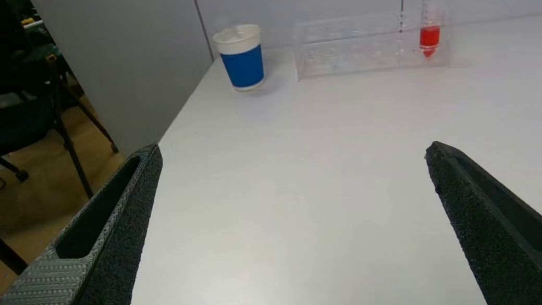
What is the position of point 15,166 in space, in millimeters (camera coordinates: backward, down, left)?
(-2278, 93, 1747)

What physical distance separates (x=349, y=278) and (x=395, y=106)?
0.907 ft

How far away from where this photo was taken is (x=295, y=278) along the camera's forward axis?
0.285 meters

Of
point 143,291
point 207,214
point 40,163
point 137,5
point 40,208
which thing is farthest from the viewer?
point 40,163

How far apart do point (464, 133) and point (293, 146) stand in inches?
8.04

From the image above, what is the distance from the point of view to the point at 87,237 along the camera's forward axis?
0.082m

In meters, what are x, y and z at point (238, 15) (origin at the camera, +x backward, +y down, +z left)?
(-0.729, -0.293, 0.069)

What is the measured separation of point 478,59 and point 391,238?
15.41 inches

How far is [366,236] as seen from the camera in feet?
1.002

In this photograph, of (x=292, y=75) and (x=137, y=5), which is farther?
(x=137, y=5)

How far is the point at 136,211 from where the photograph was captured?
0.098 m

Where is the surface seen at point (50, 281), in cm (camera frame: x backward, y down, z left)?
(-6.7, 2.6, 4.5)

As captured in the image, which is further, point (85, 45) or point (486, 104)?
point (85, 45)

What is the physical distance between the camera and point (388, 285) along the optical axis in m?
0.264

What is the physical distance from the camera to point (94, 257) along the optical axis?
0.074 metres

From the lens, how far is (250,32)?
1.904 feet

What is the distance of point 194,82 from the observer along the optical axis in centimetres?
89.0

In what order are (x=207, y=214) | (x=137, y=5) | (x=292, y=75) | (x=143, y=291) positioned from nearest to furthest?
1. (x=143, y=291)
2. (x=207, y=214)
3. (x=292, y=75)
4. (x=137, y=5)

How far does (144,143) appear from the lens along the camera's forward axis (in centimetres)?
109.7

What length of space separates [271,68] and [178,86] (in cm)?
36.1

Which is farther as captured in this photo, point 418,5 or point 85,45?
point 85,45

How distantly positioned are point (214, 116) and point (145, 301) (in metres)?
0.311

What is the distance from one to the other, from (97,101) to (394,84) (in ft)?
2.864
